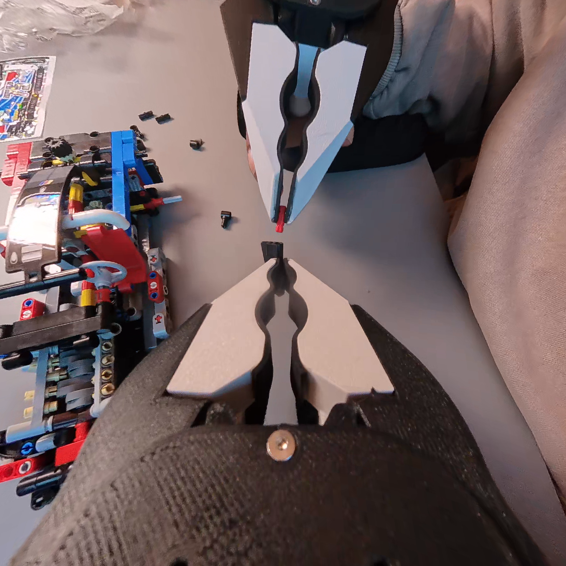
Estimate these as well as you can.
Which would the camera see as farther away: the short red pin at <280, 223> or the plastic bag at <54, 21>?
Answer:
plastic bag
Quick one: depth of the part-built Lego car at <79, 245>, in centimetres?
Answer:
15.7
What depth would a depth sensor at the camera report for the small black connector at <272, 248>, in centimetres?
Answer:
14.7
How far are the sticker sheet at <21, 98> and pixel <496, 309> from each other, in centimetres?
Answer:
51.8
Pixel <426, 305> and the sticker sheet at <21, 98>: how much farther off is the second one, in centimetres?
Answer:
8.1
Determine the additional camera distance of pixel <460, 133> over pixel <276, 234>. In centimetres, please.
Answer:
6.0
